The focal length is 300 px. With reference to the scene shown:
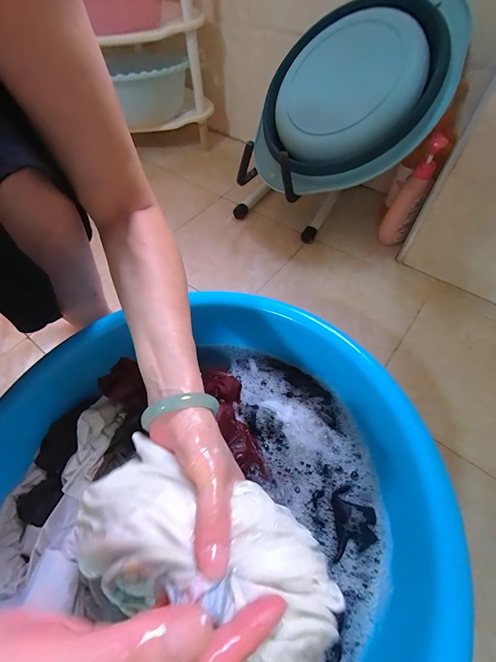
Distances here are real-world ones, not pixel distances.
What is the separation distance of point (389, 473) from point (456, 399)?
0.826 ft

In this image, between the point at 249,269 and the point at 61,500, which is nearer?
the point at 61,500

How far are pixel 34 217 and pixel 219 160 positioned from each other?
83.4 cm

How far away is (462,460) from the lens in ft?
1.49

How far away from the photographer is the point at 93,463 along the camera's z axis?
14.39 inches

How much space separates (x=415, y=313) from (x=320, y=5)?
0.68m

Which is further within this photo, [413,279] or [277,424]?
[413,279]

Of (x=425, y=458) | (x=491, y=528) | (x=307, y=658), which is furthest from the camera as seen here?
(x=491, y=528)

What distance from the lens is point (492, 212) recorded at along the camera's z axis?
1.727 ft

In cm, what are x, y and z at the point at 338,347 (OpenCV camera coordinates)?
(11.6, 2.1, 37.8)

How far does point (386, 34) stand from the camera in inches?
21.16

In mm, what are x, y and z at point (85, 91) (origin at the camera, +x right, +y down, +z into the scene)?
(-108, -159, 197)

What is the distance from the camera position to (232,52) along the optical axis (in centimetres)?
81.0

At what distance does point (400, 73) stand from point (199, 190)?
0.53m

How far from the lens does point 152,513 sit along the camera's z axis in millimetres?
196

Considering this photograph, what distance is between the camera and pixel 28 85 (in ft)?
0.59

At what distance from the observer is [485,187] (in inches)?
19.93

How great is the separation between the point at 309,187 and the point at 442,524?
576mm

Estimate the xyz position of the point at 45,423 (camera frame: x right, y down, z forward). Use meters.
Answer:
(-0.260, 0.119, 0.381)

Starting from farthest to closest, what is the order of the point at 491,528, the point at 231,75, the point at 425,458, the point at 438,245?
the point at 231,75 → the point at 438,245 → the point at 491,528 → the point at 425,458

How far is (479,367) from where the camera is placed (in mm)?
549

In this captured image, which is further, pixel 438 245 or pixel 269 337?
pixel 438 245

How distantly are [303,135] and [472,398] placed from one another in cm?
59.1
